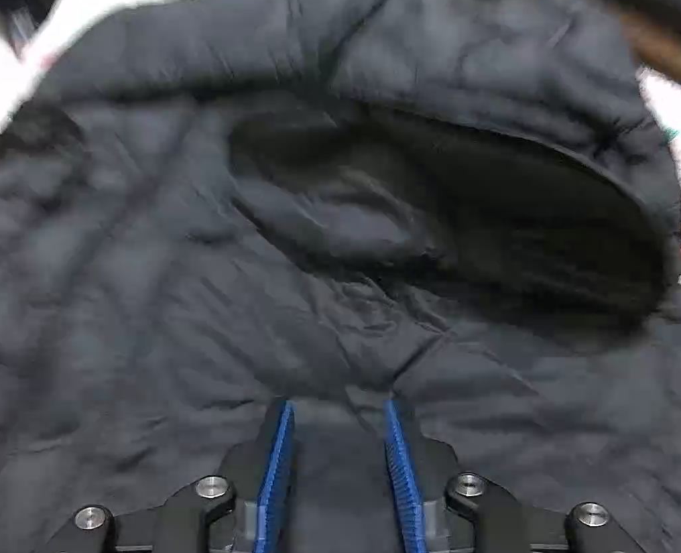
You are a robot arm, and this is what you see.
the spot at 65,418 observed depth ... 15 centimetres.
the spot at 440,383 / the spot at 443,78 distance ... 16 centimetres.
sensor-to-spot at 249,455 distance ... 9 centimetres.
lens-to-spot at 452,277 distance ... 17 centimetres.
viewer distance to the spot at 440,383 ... 15 centimetres.
